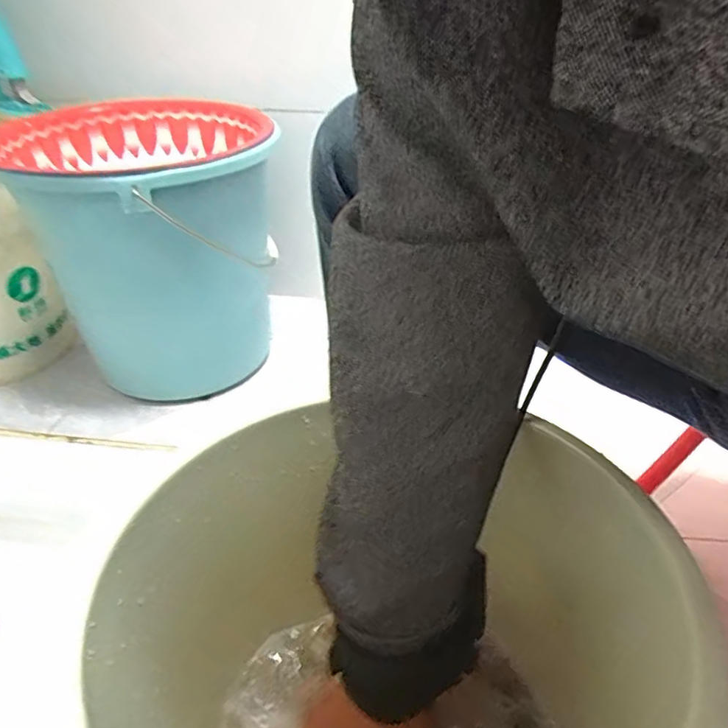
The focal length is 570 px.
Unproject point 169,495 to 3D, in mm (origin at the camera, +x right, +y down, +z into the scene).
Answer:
(-123, 84, 358)

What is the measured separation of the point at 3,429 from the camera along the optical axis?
3.077 feet

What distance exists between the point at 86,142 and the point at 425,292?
959 millimetres

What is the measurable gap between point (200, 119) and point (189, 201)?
12.99 inches

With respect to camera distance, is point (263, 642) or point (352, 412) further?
point (263, 642)

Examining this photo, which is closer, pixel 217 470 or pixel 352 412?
pixel 352 412

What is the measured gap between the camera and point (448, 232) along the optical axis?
0.226m

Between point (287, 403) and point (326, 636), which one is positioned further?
point (287, 403)

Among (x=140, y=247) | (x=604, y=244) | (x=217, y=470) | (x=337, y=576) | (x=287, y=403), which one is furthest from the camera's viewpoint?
(x=287, y=403)

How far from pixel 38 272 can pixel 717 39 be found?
1090 millimetres

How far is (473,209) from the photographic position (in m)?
0.220

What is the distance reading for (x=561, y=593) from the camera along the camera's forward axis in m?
0.447

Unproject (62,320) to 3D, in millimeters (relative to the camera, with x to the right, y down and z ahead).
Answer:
(-552, -78, 1064)

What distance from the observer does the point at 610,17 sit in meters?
0.133

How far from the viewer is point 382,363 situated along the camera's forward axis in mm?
261

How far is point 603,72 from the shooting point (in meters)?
0.139

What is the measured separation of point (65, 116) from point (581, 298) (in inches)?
41.83

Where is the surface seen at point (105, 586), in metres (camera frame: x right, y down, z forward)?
(-0.137, 0.119, 0.300)

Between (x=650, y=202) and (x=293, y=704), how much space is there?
0.433 meters

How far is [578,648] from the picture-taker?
432 millimetres

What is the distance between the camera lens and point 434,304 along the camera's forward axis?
23.8cm

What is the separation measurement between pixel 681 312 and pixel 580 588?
0.336 meters

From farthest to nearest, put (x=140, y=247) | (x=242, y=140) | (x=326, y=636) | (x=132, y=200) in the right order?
(x=242, y=140)
(x=140, y=247)
(x=132, y=200)
(x=326, y=636)
